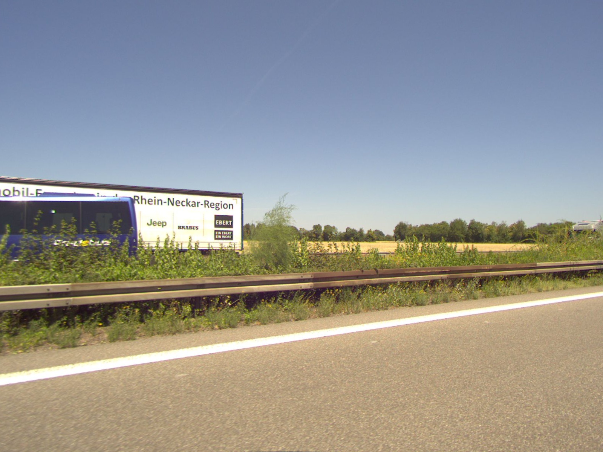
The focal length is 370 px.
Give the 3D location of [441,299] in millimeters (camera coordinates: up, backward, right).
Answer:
(-1542, -8179, 3041)

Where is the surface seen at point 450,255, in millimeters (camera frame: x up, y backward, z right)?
(-777, -10422, 4113)

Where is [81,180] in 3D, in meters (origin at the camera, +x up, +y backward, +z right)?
(1.93, -16.04, -9.71)

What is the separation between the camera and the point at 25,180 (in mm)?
14994

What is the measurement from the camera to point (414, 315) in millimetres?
6584

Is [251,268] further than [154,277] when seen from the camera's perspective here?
Yes

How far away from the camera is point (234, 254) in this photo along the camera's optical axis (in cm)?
749

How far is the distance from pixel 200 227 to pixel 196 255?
12.6m

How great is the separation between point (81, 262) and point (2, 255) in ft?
3.59

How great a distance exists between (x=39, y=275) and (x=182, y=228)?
9.07 metres

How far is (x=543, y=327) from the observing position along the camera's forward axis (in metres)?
6.05

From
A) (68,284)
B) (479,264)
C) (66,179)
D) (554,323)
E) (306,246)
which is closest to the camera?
(68,284)

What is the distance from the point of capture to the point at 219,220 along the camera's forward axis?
19488 millimetres

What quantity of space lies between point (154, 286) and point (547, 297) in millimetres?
8634

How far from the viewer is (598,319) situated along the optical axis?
264 inches

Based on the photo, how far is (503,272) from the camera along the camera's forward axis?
11122 mm

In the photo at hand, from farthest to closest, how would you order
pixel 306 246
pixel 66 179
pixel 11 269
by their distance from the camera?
1. pixel 66 179
2. pixel 306 246
3. pixel 11 269

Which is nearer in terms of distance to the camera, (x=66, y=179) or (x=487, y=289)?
(x=487, y=289)

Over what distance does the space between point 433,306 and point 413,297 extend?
56 cm

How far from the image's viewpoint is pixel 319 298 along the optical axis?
7448 mm

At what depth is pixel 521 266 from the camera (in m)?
11.0

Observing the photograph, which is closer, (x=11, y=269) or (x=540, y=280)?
(x=11, y=269)

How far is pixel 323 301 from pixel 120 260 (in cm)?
373
